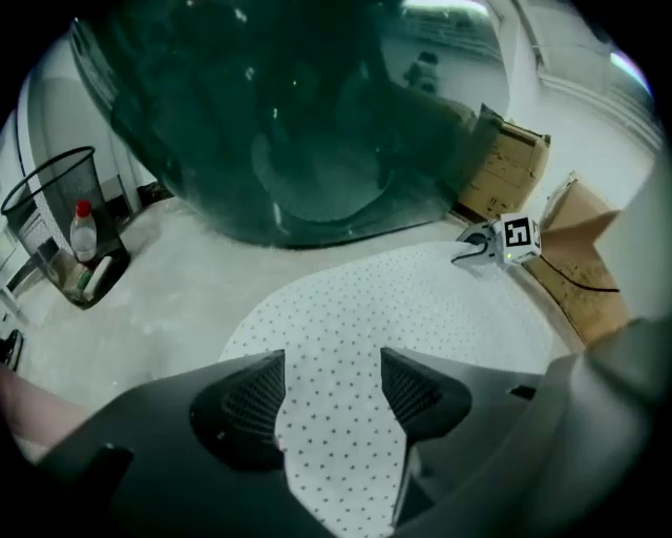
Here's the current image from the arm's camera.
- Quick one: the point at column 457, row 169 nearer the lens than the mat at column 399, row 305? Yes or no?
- No
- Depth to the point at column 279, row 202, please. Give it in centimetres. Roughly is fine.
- 19cm
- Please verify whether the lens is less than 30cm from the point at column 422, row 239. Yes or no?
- No
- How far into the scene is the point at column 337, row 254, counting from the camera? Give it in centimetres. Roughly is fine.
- 28cm
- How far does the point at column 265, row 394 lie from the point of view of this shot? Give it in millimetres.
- 65mm
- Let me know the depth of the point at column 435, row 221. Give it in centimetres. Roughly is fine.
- 55cm
